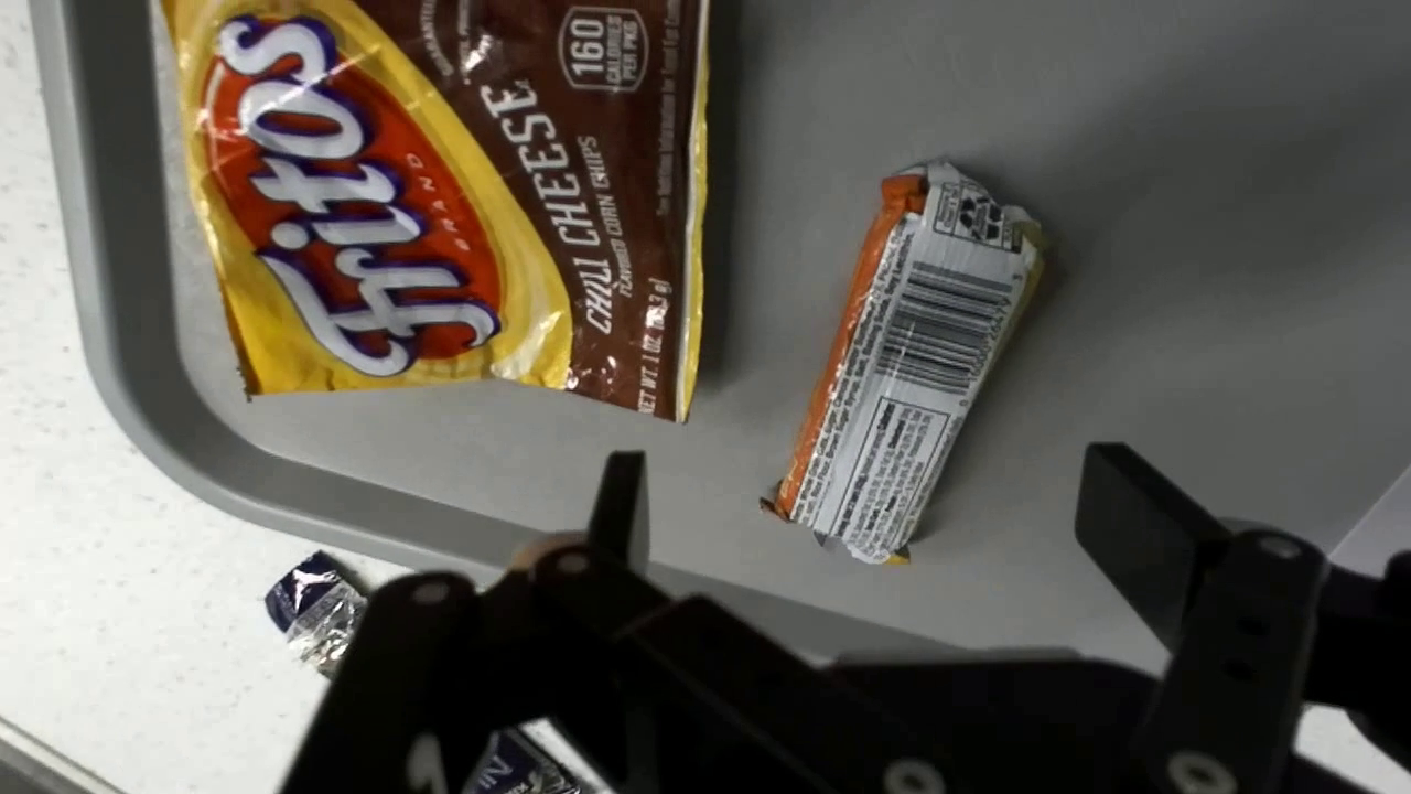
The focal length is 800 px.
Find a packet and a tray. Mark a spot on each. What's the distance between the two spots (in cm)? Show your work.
Packet: at (448, 145), depth ≈ 19.2 cm
Tray: at (1187, 128), depth ≈ 20.0 cm
Gap in the image plane ≈ 18.1 cm
Depth gap = 20.0 - 19.2 = 0.8 cm
Straight-line distance = √(gap in the image plane² + depth gap²) = √(18.1² + 0.8²) = 18.1 cm
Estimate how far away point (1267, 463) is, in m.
0.244
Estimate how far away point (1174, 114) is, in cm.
19.8
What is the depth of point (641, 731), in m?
0.095
